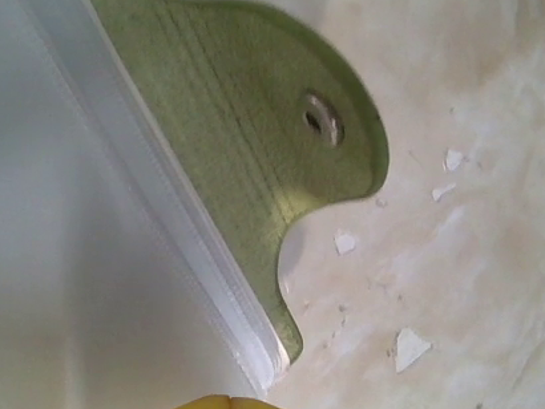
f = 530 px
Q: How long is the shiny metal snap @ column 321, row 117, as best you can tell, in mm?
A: about 13 millimeters
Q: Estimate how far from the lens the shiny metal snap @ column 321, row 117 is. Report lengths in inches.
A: about 4.4 inches
